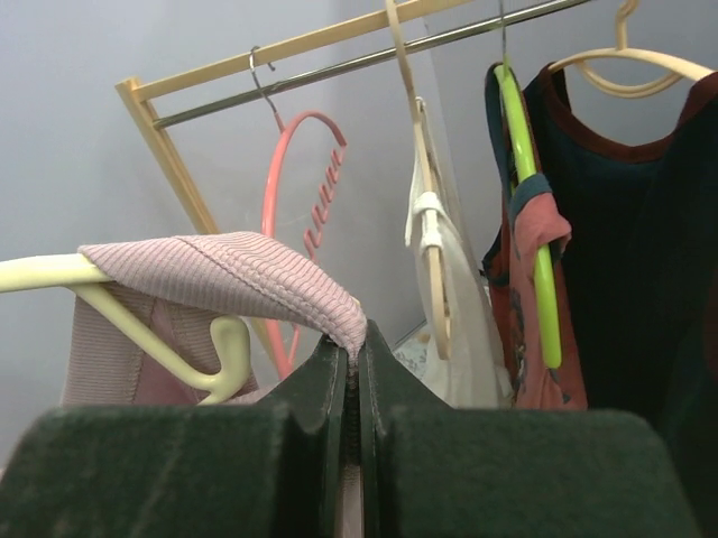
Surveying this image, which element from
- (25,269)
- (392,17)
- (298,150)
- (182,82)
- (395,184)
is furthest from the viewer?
(395,184)

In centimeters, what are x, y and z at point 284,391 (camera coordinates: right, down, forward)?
(-1.5, 2.3, 8.6)

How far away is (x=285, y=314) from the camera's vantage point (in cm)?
11.5

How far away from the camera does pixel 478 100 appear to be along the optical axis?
2.437 ft

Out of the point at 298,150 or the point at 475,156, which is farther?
the point at 475,156

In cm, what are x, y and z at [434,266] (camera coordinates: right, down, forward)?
(5.1, -0.5, 30.0)

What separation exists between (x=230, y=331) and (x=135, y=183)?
20.02 inches

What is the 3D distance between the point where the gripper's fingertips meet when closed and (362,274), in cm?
68.1

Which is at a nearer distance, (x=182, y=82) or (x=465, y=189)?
(x=182, y=82)

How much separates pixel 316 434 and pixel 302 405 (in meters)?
0.04

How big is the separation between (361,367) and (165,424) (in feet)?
0.23

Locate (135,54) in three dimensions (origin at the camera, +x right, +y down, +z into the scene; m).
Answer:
(-0.266, -0.261, 0.517)

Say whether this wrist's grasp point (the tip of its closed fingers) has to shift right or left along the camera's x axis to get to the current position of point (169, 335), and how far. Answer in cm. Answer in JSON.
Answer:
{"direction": "left", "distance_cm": 5.8}

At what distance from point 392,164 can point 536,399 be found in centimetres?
53.3

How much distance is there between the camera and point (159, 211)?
1.933ft

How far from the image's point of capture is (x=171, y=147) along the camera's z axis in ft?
1.53

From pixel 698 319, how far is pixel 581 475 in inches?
15.08

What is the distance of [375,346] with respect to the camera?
0.11 meters

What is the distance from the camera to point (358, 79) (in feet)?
2.29

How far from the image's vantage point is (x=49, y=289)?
0.54 meters

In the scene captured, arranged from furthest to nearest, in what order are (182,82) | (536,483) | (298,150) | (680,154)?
(298,150)
(182,82)
(680,154)
(536,483)

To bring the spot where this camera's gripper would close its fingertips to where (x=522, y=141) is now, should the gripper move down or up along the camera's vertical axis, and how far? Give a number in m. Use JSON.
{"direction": "up", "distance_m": 0.114}

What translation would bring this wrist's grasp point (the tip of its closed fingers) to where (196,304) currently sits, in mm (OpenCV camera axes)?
(-43, -11, -30)

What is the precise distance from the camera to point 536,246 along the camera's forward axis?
10.87 inches

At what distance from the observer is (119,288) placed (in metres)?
0.13

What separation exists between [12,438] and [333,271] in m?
0.51
